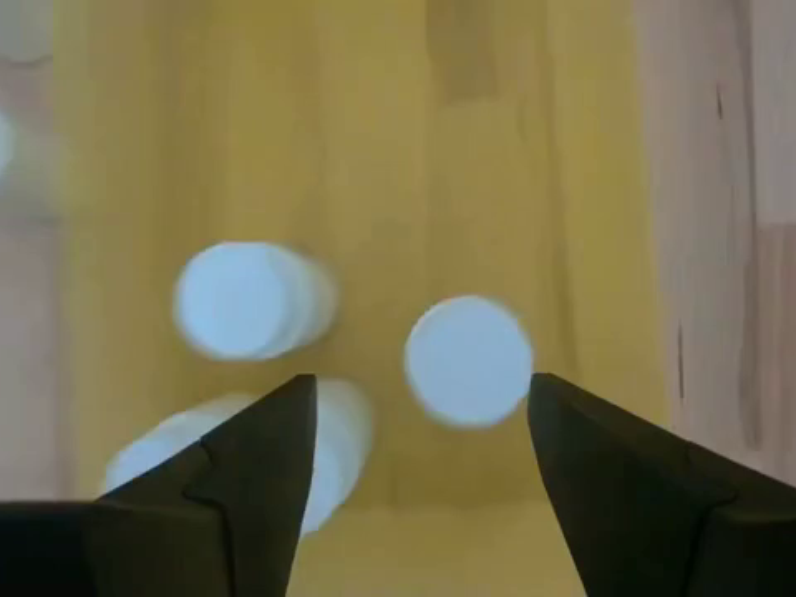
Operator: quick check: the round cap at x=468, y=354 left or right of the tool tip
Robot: right
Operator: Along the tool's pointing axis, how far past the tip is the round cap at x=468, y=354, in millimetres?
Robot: 47
